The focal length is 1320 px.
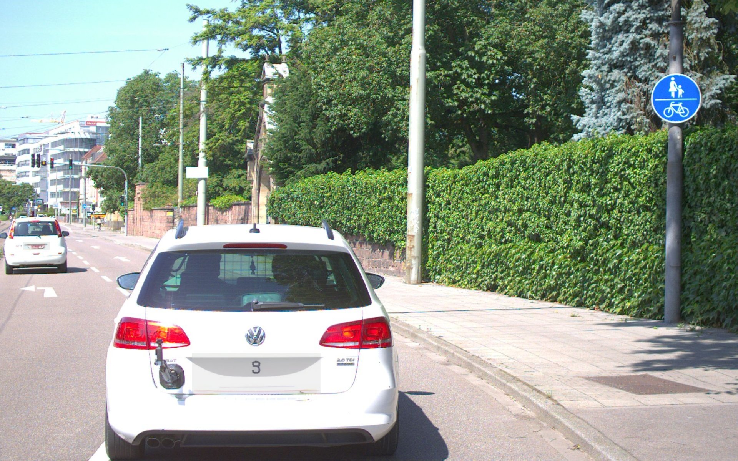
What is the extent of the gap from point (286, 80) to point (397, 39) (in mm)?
10163

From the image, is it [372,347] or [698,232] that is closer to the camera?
[372,347]

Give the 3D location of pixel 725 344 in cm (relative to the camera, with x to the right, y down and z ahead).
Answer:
(364, 120, 1335)

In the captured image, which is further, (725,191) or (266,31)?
(266,31)

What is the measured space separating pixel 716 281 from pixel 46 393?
851 centimetres

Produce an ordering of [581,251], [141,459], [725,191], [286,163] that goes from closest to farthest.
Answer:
[141,459] < [725,191] < [581,251] < [286,163]

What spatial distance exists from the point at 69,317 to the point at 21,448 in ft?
36.3

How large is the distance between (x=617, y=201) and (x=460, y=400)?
8458 millimetres

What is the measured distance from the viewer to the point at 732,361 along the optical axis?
12292 mm

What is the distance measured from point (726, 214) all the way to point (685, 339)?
2455 mm

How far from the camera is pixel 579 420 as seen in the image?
354 inches

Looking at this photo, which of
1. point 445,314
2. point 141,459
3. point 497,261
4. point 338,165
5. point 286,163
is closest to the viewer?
point 141,459

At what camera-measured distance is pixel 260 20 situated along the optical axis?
47.1m

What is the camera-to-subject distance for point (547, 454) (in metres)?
8.14

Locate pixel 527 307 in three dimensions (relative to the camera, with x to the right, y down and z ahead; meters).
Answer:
(2.33, 1.17, 19.00)

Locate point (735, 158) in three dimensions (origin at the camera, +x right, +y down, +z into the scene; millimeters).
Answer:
(4340, -782, 15477)

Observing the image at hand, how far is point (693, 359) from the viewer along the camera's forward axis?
40.9 feet

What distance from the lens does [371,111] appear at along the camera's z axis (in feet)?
125

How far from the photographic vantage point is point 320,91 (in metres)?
41.7

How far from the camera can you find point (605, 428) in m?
8.76

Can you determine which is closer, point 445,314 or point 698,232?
point 698,232

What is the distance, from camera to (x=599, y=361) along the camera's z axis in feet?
40.6

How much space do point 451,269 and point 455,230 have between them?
135 centimetres
